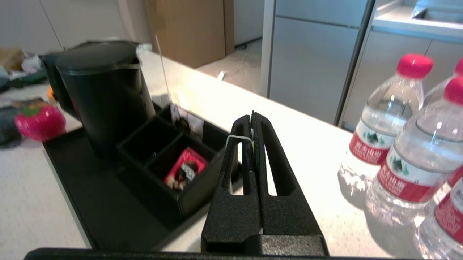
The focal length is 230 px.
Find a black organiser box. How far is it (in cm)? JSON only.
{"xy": [150, 149], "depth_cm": 43.1}
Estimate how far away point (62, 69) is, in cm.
33.6
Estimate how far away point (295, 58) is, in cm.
159.0
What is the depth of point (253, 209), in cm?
7.5
